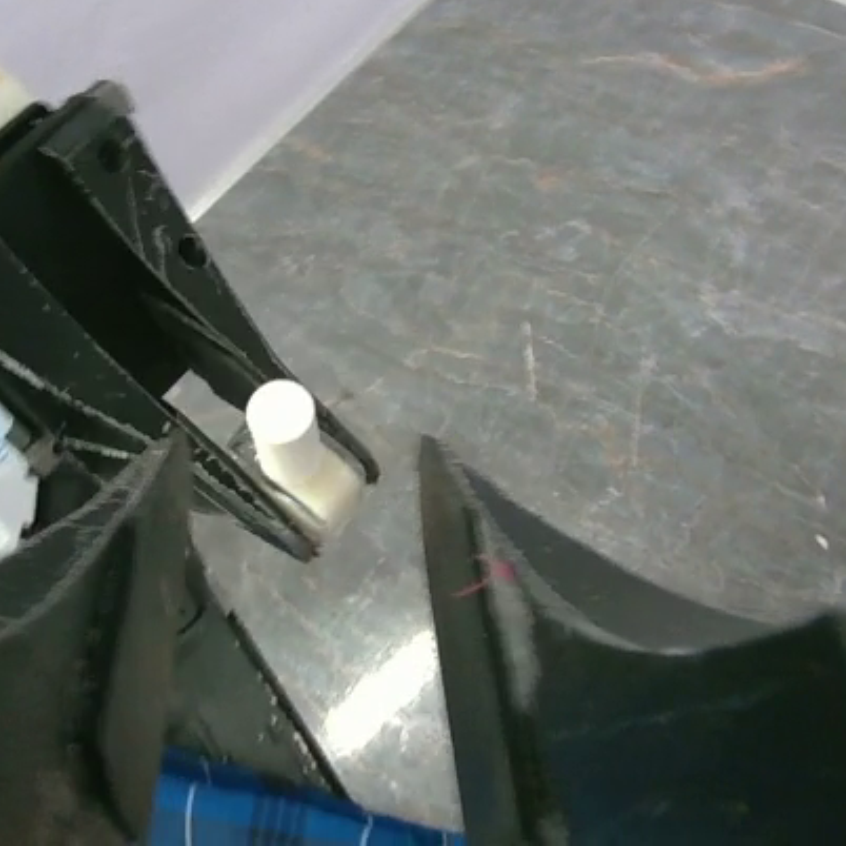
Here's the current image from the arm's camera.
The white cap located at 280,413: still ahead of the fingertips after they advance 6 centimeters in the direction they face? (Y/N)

N

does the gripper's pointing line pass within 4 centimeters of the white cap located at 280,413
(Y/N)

Y

